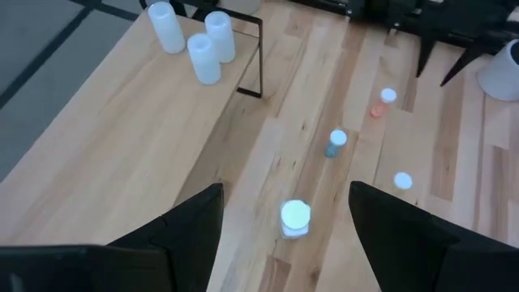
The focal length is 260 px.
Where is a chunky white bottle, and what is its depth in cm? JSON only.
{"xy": [219, 25], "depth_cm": 33.1}
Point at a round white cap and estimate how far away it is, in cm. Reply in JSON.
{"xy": [296, 209], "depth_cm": 35.4}
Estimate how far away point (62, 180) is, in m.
0.30
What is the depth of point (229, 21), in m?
0.33
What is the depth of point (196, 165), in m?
0.32
